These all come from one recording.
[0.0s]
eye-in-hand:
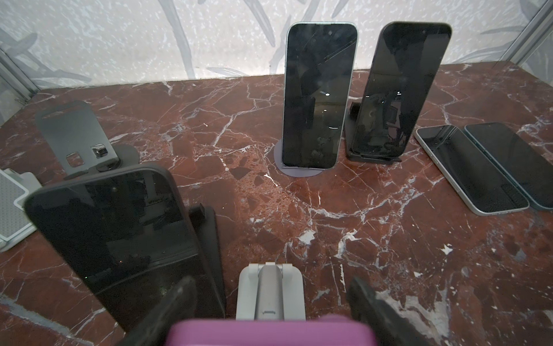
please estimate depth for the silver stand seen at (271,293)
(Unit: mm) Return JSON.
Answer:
{"answer_mm": 156}
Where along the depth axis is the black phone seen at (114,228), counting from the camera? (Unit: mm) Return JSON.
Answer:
{"answer_mm": 112}
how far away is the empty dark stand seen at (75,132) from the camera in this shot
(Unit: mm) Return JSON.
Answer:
{"answer_mm": 248}
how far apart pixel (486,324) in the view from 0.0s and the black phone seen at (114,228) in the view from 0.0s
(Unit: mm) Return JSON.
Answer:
{"answer_mm": 318}
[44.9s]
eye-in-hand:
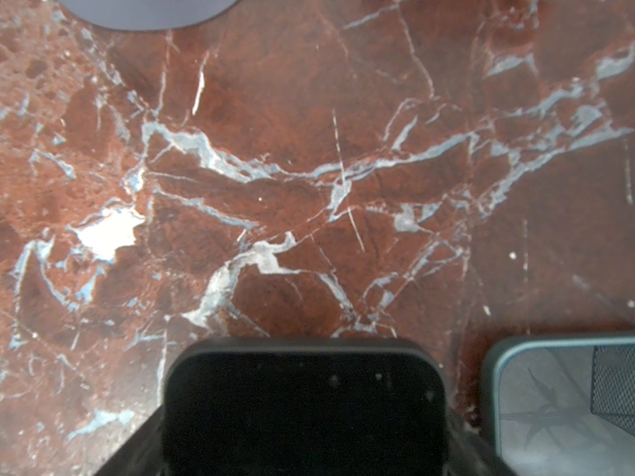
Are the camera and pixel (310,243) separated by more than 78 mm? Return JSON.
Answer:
{"answer": true}
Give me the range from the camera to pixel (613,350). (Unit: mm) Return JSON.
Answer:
{"answer_mm": 95}
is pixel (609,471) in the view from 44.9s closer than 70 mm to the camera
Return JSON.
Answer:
{"answer": false}
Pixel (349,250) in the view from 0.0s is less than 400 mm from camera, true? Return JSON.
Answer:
{"answer": true}
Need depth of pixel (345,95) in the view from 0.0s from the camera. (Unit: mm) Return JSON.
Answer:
{"answer_mm": 215}
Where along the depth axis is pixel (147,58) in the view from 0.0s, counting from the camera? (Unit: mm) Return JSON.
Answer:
{"answer_mm": 455}
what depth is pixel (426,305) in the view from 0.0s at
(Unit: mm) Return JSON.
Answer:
{"answer_mm": 191}
